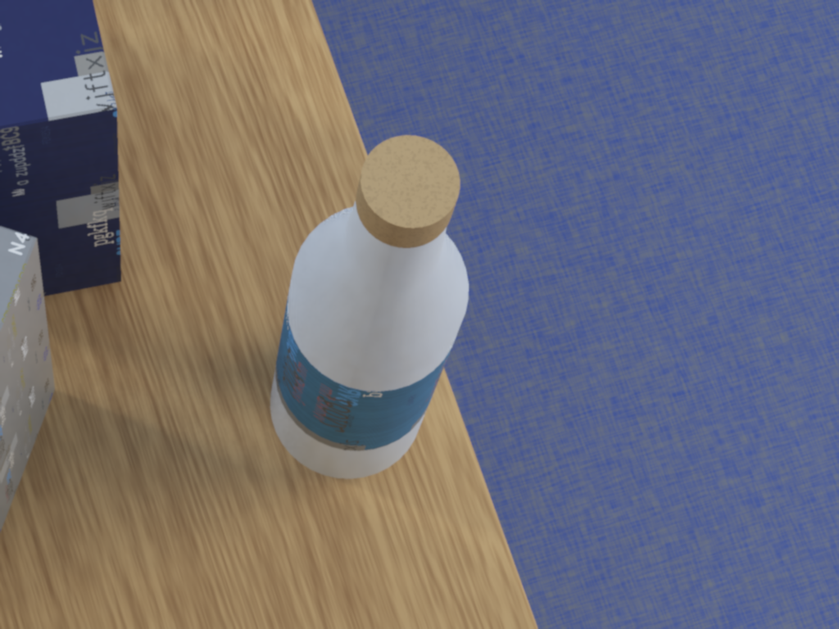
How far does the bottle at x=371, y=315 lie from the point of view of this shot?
74.9 centimeters
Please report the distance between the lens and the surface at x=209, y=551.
88.5 centimeters
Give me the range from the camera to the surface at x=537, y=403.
168.6 centimeters
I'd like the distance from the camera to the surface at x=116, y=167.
80.5 centimeters
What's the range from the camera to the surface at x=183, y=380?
90.6 centimeters
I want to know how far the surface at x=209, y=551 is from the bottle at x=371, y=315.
17.6 centimeters
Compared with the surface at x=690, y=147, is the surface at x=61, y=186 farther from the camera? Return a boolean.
False
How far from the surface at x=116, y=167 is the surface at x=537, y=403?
90.8 centimeters
